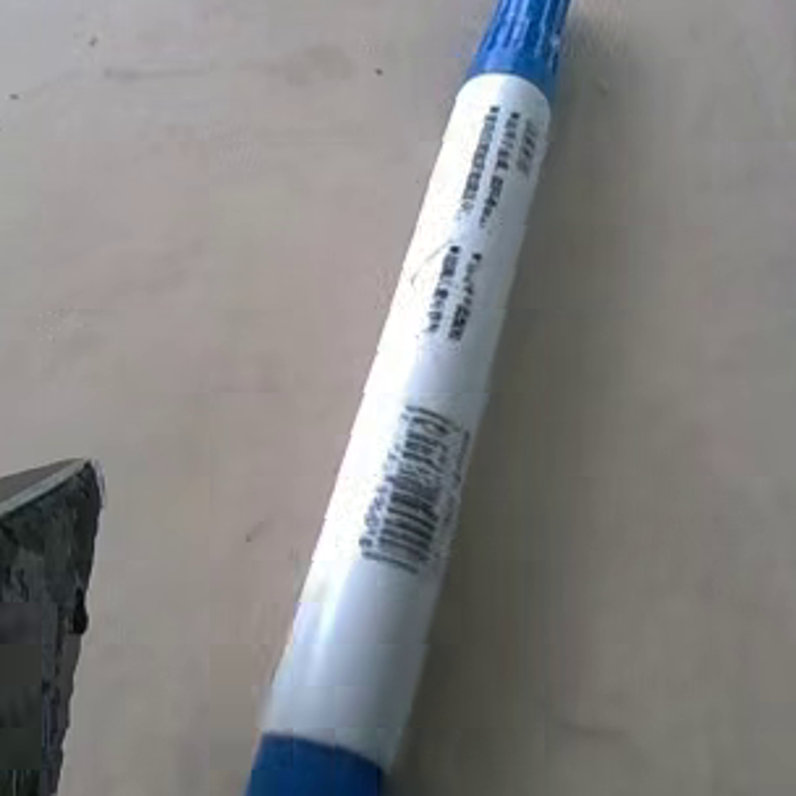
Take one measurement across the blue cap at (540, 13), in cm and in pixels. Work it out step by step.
Actual size ≈ 1.0 cm
Opposite edges: (498, 1), (563, 21)
Apparent size = √((563 - 498)² + (21 - 1)²) = 68 px
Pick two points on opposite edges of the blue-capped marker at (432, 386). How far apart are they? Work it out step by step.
Actual size ≈ 1.3 cm
Opposite edges: (374, 369), (484, 402)
Apparent size = √((484 - 374)² + (402 - 369)²) = 115 px
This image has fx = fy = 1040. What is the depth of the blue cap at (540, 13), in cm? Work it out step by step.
Distance from the camera = focal length · actual size / apparent size = 1040 · 1.0 / 68 = 15.3 cm
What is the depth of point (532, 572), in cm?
11.8
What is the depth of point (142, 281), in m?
0.140
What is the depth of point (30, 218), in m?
0.146
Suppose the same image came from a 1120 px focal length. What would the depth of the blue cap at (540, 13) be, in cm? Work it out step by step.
Distance from the camera = focal length · actual size / apparent size = 1120 · 1.0 / 68 = 16.5 cm
